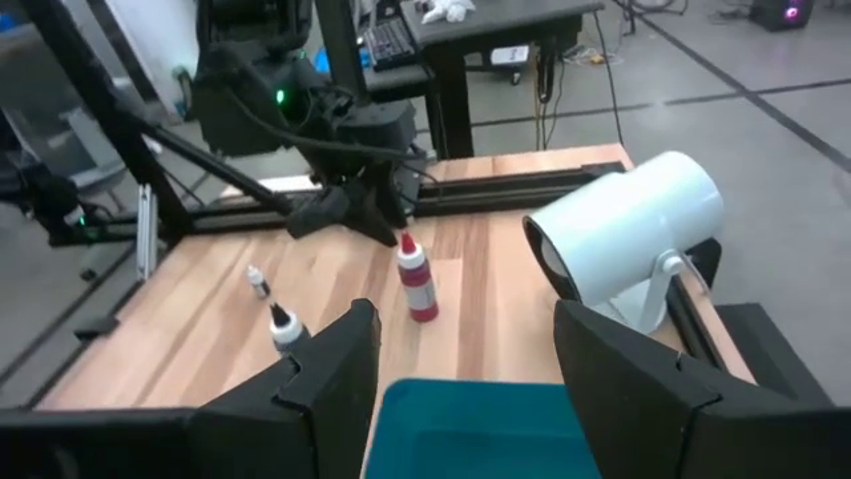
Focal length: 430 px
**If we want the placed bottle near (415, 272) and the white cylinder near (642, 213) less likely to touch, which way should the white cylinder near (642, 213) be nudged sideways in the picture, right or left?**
right

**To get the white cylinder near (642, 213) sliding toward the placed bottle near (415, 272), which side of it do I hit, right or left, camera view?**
right

